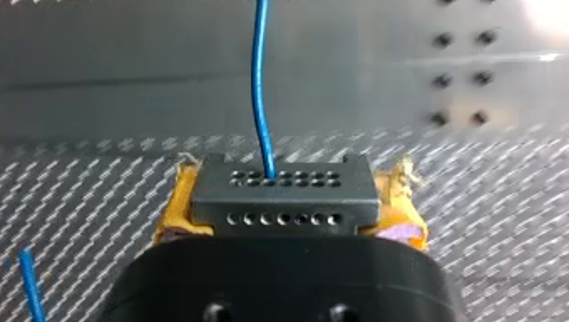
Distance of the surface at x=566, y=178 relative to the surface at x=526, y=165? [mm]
about 35 mm
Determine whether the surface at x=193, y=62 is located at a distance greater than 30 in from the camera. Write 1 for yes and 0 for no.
0
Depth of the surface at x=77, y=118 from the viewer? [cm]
about 44.1 cm
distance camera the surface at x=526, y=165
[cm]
about 40.8 cm
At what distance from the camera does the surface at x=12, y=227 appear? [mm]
about 485 mm
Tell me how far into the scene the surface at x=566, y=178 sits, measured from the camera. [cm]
about 40.9 cm
